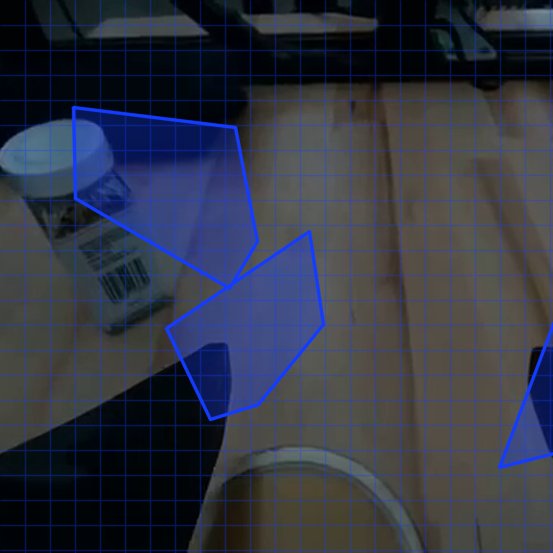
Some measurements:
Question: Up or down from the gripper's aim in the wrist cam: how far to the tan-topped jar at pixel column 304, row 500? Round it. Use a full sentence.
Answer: Aligning the fingers with the tan-topped jar at pixel column 304, row 500, as seen in the wrist camera, takes a vertical move of 3 centimetres down.

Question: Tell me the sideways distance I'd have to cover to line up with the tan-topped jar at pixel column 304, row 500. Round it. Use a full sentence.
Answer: The side offset from the fingertips to the tan-topped jar at pixel column 304, row 500 works out to 2 centimetres left.

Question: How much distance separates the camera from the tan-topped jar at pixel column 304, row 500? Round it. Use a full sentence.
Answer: From where the picture was taken, the tan-topped jar at pixel column 304, row 500 is about 11 centimetres away.

